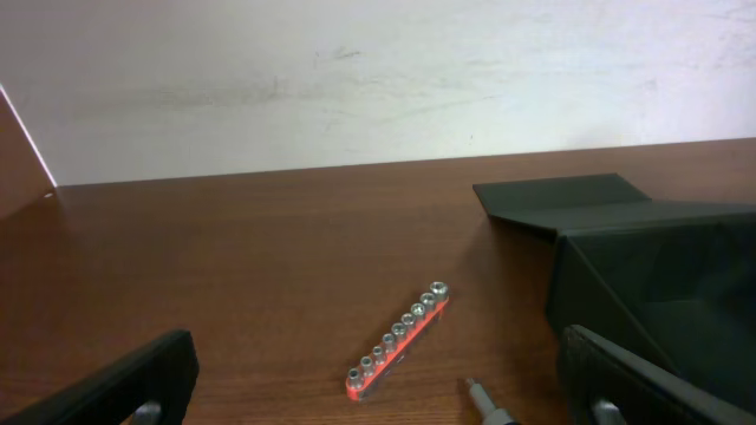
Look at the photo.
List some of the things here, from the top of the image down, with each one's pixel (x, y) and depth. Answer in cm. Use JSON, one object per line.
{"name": "black box", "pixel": [672, 285], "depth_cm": 31.2}
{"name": "red socket set", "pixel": [363, 379], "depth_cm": 26.9}

